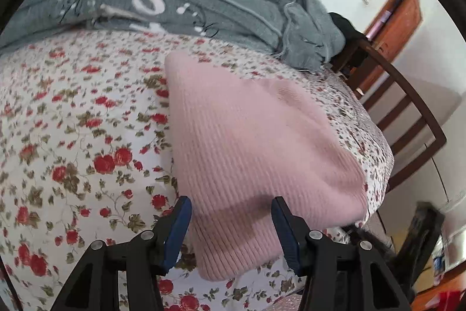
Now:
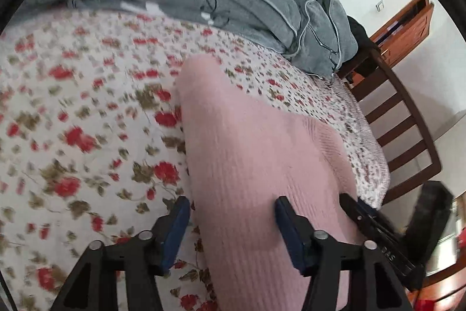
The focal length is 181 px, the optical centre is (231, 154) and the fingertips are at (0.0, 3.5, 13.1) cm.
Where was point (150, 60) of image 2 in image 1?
[154, 62]
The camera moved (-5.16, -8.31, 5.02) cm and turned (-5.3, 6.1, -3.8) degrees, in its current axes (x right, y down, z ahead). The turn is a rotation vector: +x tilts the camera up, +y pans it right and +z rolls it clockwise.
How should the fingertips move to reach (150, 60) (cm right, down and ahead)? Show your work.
In image 1: (154, 62)
Lens distortion: too large to triangulate
Estimated depth ≈ 20.3 cm
Right of the camera ≈ -11.0 cm
Down from the camera ≈ -12.7 cm
Offset = (right, down, depth) - fingertips = (-11.0, -12.7, 20.3) - (0.0, 3.5, 13.1) = (-11.0, -16.2, 7.2) cm
If I closed now, would that point be between the fingertips? no
